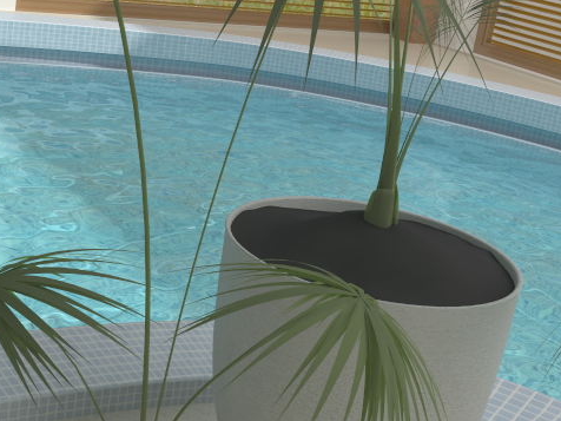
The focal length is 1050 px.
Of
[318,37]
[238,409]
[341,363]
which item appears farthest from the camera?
[318,37]

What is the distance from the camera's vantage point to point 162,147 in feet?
20.7

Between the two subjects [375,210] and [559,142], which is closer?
[375,210]

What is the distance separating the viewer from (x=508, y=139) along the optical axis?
26.6 ft

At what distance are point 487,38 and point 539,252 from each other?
5.24 metres

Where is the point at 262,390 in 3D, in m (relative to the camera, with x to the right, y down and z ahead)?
(-0.04, 0.38, 2.24)

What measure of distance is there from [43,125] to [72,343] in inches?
143

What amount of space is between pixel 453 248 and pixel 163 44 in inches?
245

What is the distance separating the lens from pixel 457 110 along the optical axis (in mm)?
8389

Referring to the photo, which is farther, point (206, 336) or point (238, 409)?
point (206, 336)

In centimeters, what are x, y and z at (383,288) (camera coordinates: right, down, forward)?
(21, 16, 218)

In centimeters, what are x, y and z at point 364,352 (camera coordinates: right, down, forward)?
(12, 20, 152)

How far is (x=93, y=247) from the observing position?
456cm

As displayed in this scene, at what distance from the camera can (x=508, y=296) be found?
2.24m

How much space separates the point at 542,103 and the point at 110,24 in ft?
11.2

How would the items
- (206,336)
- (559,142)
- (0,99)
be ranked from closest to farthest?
(206,336) < (0,99) < (559,142)

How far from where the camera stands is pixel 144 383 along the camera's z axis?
5.32 ft

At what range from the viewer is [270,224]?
245 cm

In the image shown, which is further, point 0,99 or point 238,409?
point 0,99

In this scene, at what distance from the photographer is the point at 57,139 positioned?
6.09 meters

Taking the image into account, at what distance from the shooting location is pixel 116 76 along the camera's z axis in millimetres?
8081

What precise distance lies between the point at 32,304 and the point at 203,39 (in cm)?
485

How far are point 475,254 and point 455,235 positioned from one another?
0.18 meters
